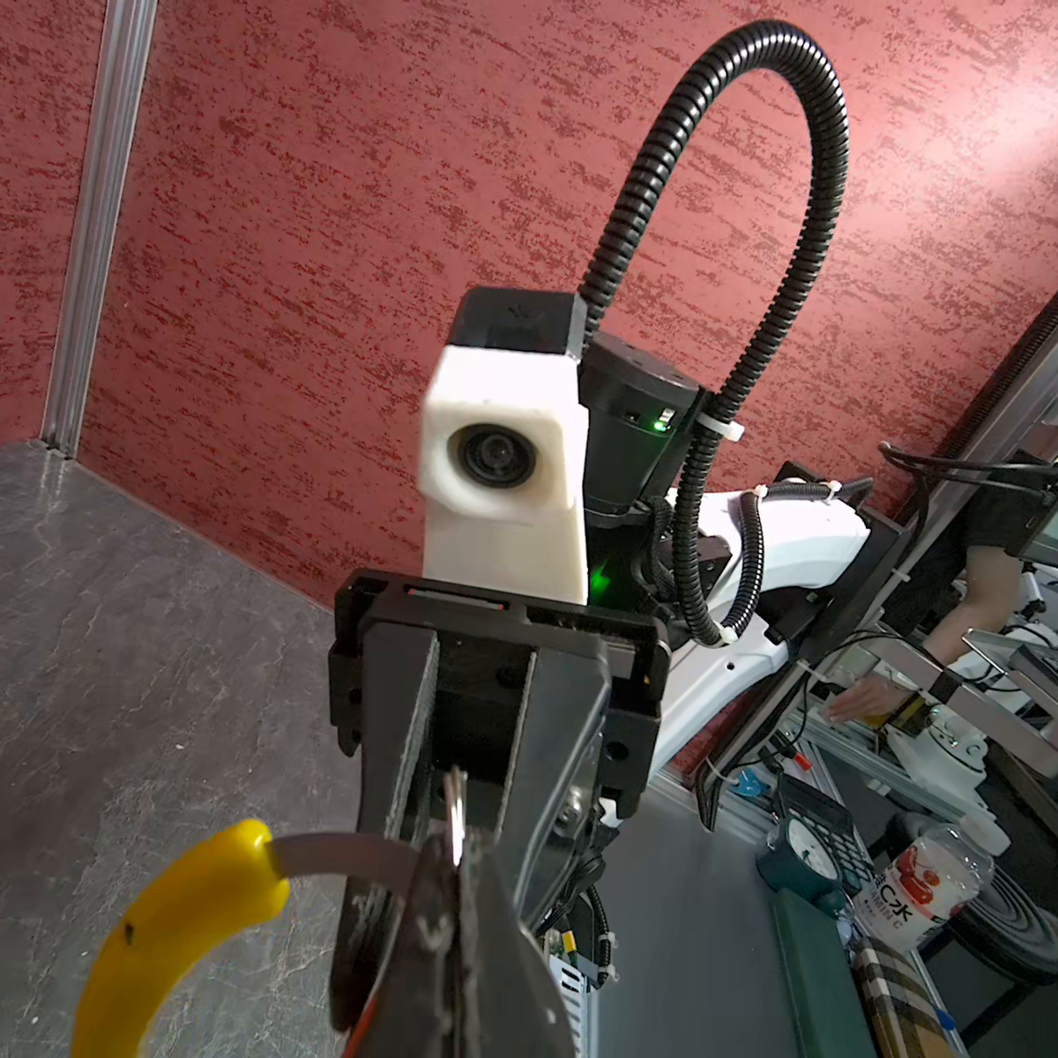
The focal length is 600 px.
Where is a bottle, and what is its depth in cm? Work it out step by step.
Pixel: (935, 875)
Edges: (874, 937), (970, 842)
Size in pixels = sqrt((970 - 874)**2 + (937 - 842)**2) = 135 px
Real size ~ 14.5 cm
Depth = focal length * real size / size in pixels = 600 * 14.5 / 135 = 64.4 cm
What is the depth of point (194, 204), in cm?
73.1
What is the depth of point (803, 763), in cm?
101.0
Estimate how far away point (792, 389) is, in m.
0.655
